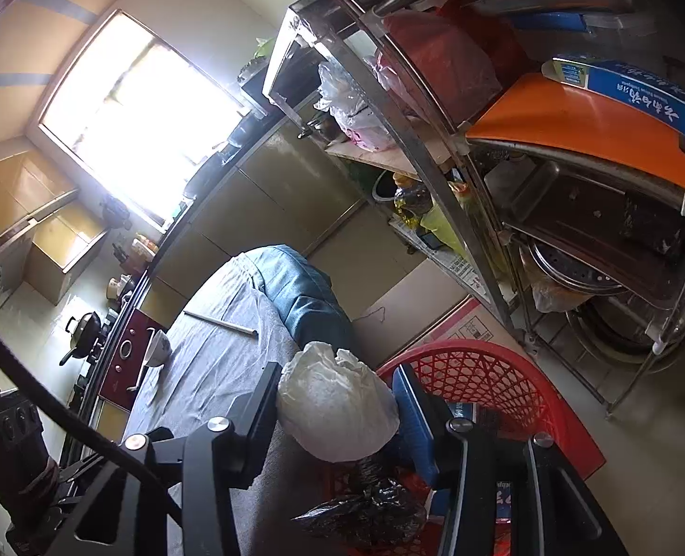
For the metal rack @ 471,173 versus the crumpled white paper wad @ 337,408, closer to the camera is the crumpled white paper wad.
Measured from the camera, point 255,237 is 1625mm away.
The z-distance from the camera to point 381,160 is 537mm.
